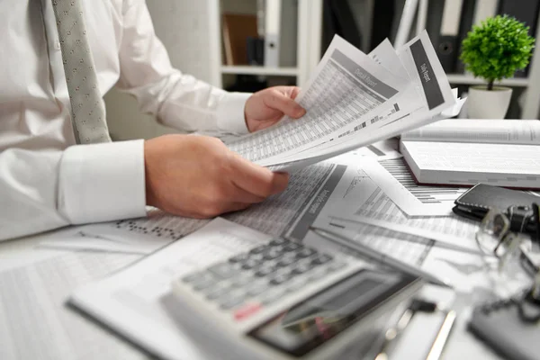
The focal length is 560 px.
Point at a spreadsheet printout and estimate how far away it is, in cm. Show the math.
Position in the image: (405, 105)
Edge pixels: (265, 165), (441, 66)
Span in pixels = sqrt((441 - 265)^2 + (165 - 66)^2) = 202 px
Actual span ≈ 22.0 cm
Distance = focal length * actual span / span in pixels = 560 * 22.0 / 202 = 61.0 cm
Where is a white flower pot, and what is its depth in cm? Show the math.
Position in the image: (488, 102)
Edge pixels: (467, 105), (511, 96)
Span in pixels = sqrt((511 - 467)^2 + (105 - 96)^2) = 45 px
Actual span ≈ 7.9 cm
Distance = focal length * actual span / span in pixels = 560 * 7.9 / 45 = 98.3 cm
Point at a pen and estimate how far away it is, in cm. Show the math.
Position in the image: (376, 255)
Edge pixels: (310, 228), (450, 287)
Span in pixels = sqrt((450 - 310)^2 + (287 - 228)^2) = 152 px
Actual span ≈ 13.9 cm
Distance = focal length * actual span / span in pixels = 560 * 13.9 / 152 = 51.2 cm
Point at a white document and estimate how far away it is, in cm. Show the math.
Position in the image: (328, 105)
Edge pixels: (247, 157), (386, 69)
Span in pixels = sqrt((386 - 247)^2 + (157 - 69)^2) = 165 px
Actual span ≈ 20.7 cm
Distance = focal length * actual span / span in pixels = 560 * 20.7 / 165 = 70.3 cm
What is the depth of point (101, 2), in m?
0.87
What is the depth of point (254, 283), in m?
0.43
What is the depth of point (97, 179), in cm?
58.8
